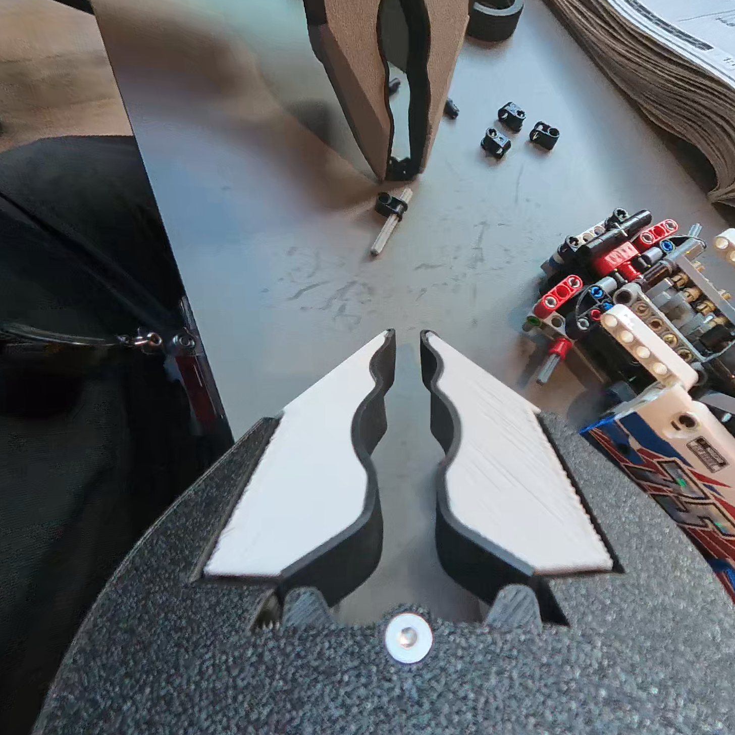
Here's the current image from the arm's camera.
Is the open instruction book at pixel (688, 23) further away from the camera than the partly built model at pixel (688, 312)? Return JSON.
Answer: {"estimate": true}
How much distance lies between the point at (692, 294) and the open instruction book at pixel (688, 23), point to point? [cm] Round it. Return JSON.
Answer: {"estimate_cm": 19}
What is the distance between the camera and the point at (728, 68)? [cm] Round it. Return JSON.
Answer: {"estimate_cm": 20}
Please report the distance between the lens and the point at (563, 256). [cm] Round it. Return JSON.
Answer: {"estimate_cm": 18}
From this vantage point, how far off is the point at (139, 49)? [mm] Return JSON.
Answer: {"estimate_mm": 227}
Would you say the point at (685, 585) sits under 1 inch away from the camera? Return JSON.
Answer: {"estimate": false}
